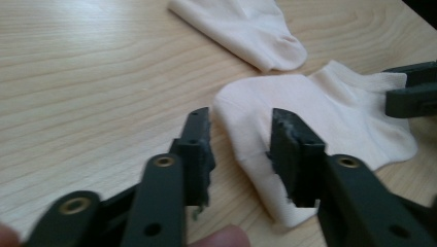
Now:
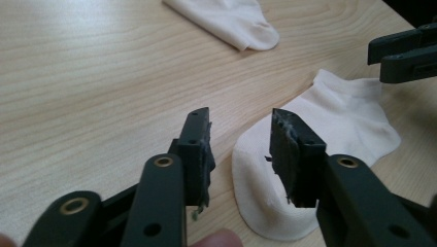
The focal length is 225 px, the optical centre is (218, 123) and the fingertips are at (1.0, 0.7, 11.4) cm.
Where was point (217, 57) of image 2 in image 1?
[234, 79]
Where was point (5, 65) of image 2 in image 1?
out of view
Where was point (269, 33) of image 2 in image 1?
[296, 49]
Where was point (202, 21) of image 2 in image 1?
[216, 34]
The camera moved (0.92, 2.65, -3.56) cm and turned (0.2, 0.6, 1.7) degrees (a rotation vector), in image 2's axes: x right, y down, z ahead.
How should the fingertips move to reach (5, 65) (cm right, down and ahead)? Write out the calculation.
Same point in image 1: out of view, so can't triangulate
Depth by eye ≈ 12.3 cm
Right of the camera ≈ -11.8 cm
Down from the camera ≈ -3.2 cm
From the fingertips = (right, down, depth) - fingertips = (-11.8, -3.2, 12.3) - (1.0, 0.7, 11.4) = (-12.8, -3.9, 0.9) cm
If I closed now, would that point be between the fingertips? no
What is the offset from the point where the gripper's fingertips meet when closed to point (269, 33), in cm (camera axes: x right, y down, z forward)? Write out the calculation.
Same point in image 1: (296, 49)
Lens distortion: small
Without the rotation = (296, 49) rotated by (-0.2, -0.6, -1.7) degrees = (291, 48)
Shift in x = 291 - 269 = 22 px
Pixels from centre = 291 - 218 = 73 px
Depth = (focal length × move right - pixels from centre × move ahead) / shift = (225 × 0.92 - 73 × (-3.56)) / 22 = (207 - (-259.88)) / 22 = 466.88 / 22 = 21.2 cm
Right of the camera = (x - centre x) × depth / focal length = (269 - 218) × 21.2 / 225 = 4.8 cm
Down from the camera = (y - centre y) × depth / focal length = (33 - 123) × 21.2 / 225 = -8.5 cm
From the fingertips = (right, down, depth) - fingertips = (4.8, -8.5, 21.2) - (1.0, 0.7, 11.4) = (3.8, -9.2, 9.8) cm
If I closed now, would that point be between the fingertips? no
